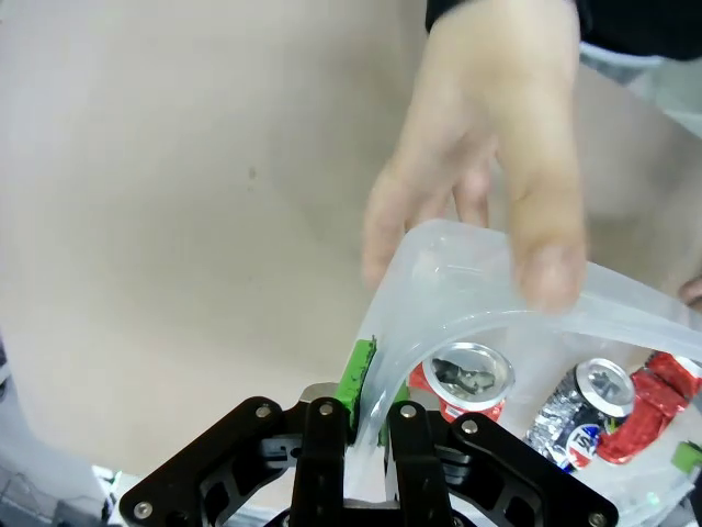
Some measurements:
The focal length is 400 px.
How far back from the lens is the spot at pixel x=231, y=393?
Approx. 39.0 cm.
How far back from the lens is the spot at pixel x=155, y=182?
Approx. 31.0 cm.
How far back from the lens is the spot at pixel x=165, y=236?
Approx. 32.8 cm.
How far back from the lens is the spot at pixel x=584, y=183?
Approx. 32.3 cm.
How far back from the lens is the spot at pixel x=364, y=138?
Approx. 30.5 cm.
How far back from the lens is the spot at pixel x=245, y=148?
Approx. 30.4 cm.
